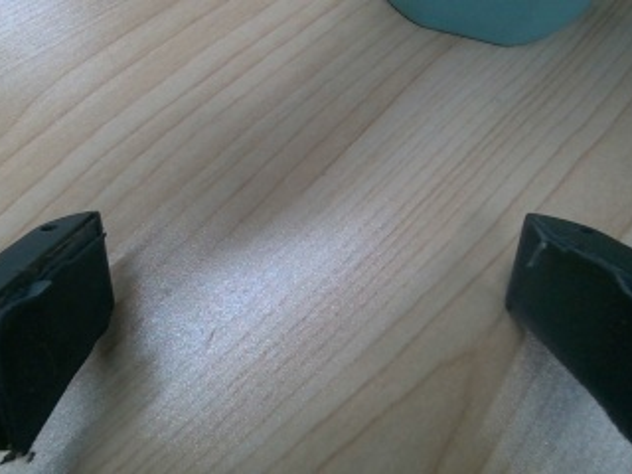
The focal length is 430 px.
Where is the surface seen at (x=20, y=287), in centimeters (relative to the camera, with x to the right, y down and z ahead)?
(-4.4, 0.8, 6.0)

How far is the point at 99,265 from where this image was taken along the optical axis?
79mm

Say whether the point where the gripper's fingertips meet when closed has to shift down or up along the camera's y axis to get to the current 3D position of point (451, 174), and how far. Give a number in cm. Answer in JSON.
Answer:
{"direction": "up", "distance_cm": 2.3}

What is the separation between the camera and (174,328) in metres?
0.09

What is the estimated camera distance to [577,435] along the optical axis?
94 mm

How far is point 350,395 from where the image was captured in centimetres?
9.2

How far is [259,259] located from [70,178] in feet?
0.18

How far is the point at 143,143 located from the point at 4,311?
0.218 ft

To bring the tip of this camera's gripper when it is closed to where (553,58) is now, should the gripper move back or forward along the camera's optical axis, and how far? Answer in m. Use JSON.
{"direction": "forward", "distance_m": 0.024}

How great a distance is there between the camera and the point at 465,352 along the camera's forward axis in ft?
0.32

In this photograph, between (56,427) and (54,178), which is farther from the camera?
(54,178)

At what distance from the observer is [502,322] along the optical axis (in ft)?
0.33

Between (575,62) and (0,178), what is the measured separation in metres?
0.17

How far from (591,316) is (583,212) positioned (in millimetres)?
55

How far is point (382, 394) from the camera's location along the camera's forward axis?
93 millimetres

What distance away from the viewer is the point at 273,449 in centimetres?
8.6

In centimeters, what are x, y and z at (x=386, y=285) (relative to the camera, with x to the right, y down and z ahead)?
(1.6, 1.1, 10.3)

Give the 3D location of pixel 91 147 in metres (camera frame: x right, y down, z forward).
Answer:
(-0.060, -0.024, 0.109)

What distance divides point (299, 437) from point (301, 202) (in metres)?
0.05

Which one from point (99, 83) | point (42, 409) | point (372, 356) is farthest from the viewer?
point (99, 83)

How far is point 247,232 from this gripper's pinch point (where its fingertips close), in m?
0.02

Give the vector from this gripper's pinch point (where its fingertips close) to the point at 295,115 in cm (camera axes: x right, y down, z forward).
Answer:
(-0.7, -4.0, 0.6)

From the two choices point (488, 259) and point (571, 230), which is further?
point (488, 259)

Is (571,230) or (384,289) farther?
(384,289)

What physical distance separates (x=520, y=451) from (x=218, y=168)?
9.4cm

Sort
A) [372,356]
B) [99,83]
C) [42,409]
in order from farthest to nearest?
[99,83]
[372,356]
[42,409]

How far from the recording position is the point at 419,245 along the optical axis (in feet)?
0.35
